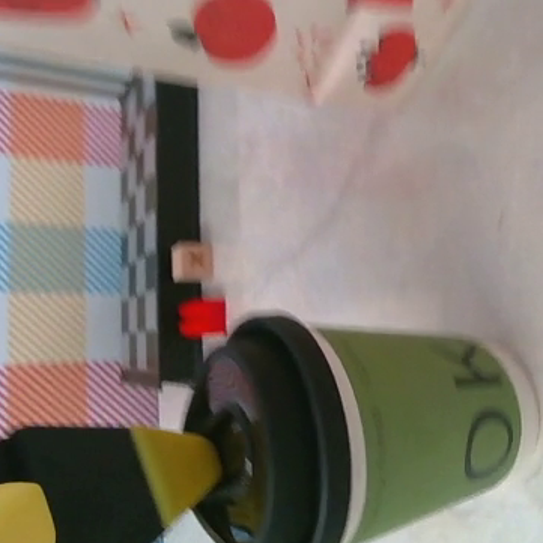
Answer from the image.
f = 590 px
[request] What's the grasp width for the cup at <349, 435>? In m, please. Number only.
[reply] 0.076
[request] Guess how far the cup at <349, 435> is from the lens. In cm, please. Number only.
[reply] 17.4
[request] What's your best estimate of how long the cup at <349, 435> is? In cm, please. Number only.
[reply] 11.5
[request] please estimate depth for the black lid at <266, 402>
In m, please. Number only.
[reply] 0.175
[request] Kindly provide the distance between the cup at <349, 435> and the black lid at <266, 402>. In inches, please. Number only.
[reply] 1.0
